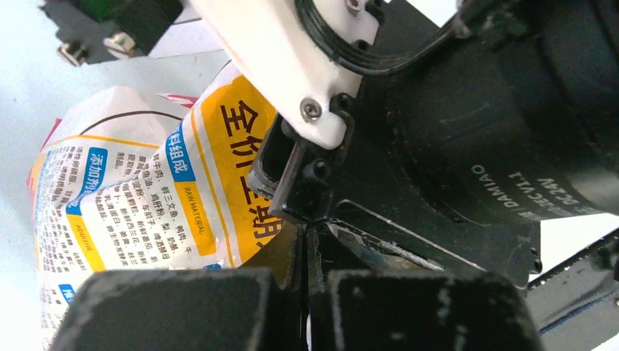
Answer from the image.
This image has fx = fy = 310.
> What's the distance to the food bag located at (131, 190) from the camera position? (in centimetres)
Roughly 15.8 cm from the viewpoint.
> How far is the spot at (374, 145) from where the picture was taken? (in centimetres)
Roughly 8.2 cm.
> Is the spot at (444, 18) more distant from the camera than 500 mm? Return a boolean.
False
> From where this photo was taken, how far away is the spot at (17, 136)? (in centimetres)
About 30.9 cm from the camera.
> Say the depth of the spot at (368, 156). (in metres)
Maybe 0.082 m.
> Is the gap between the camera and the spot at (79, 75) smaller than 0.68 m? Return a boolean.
True
